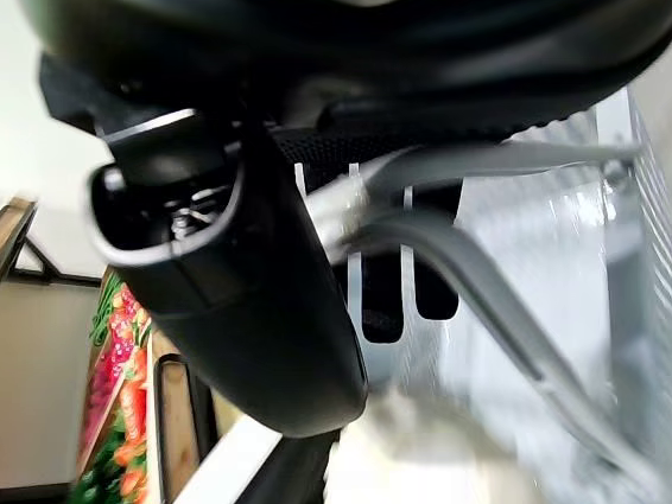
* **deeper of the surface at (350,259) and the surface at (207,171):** the surface at (350,259)
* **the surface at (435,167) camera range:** 4.4 in
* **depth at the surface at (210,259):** 2.1 in
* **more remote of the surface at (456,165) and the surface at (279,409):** the surface at (456,165)
